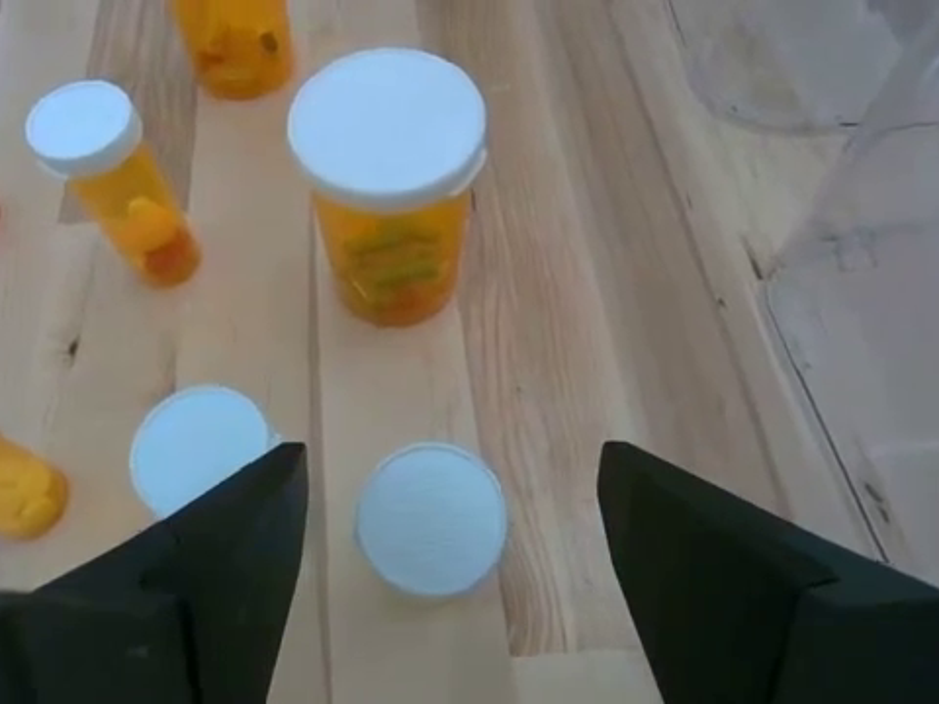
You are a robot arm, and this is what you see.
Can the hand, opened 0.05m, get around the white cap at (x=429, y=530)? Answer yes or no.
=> yes
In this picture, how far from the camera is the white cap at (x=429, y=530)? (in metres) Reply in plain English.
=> Measured from the camera, the white cap at (x=429, y=530) is 0.112m away.
